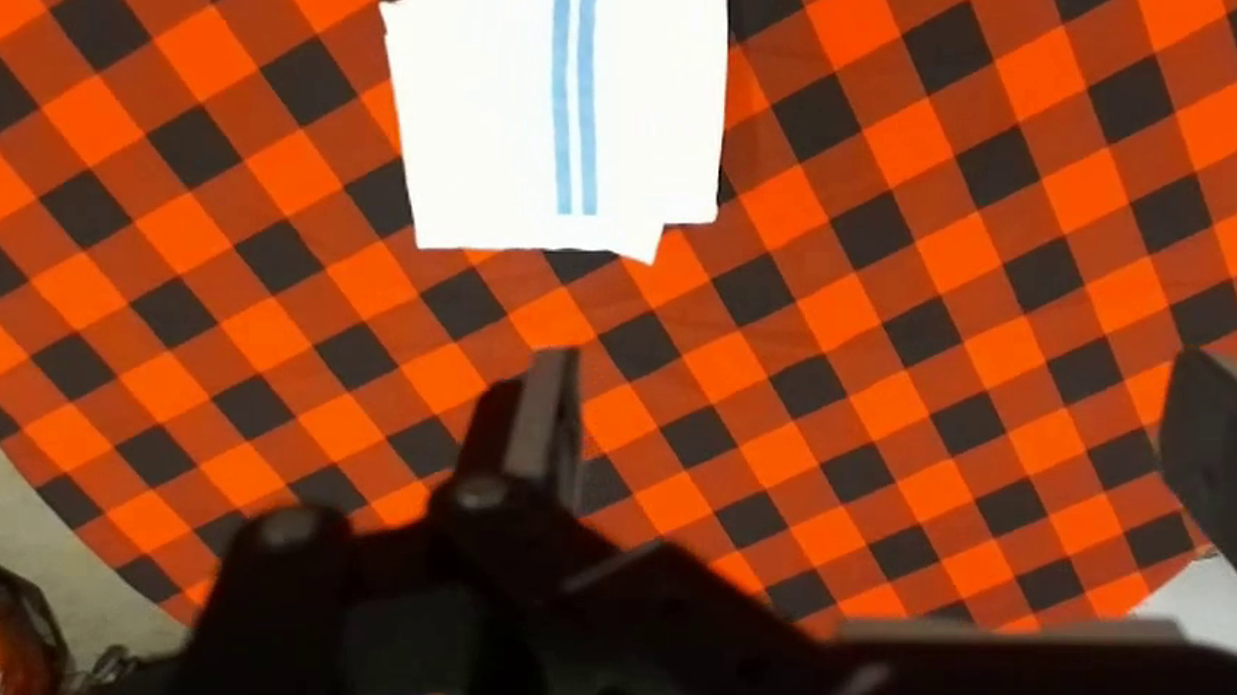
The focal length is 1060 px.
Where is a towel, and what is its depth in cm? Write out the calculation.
Position in the image: (554, 51)
Opposite edges: (394, 98), (723, 116)
Span in pixels = sqrt((723 - 394)^2 + (116 - 98)^2) = 329 px
Real span: about 18.2 cm
Distance from the camera = focal length * real span / span in pixels = 1060 * 18.2 / 329 = 58.6 cm
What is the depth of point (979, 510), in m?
0.741
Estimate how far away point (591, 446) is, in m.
0.710
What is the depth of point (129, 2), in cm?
57.5
